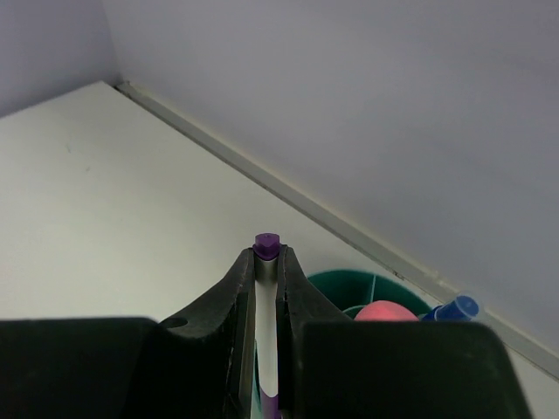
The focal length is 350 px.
* **range to the spot at (320, 199):** 46.2 cm
* **estimated depth of the spot at (193, 97):** 52.0 cm
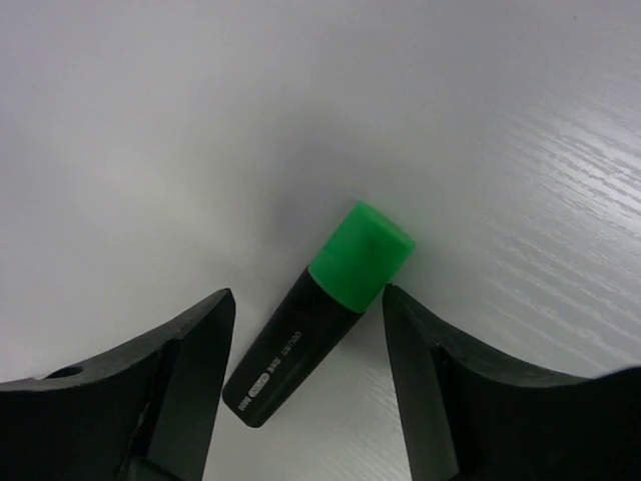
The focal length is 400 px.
* **range to the spot at (619, 172):** 11.9 cm
* **estimated depth of the spot at (171, 337):** 9.5 cm
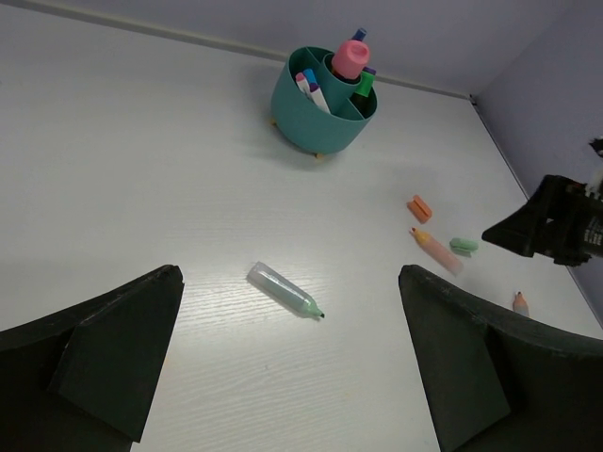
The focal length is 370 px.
* **range to the spot at (528, 329):** 7.9 cm
* **estimated depth of the spot at (457, 402):** 9.6 cm
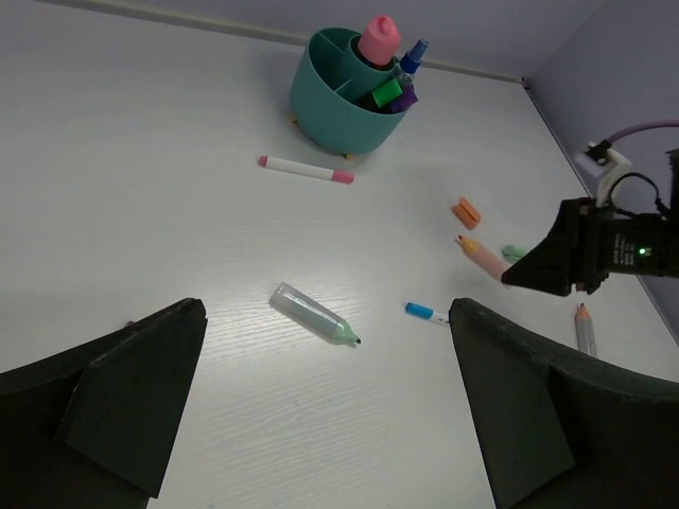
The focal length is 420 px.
* **range to the spot at (306, 397):** 38.6 cm
* **estimated depth of the spot at (500, 250):** 59.9 cm
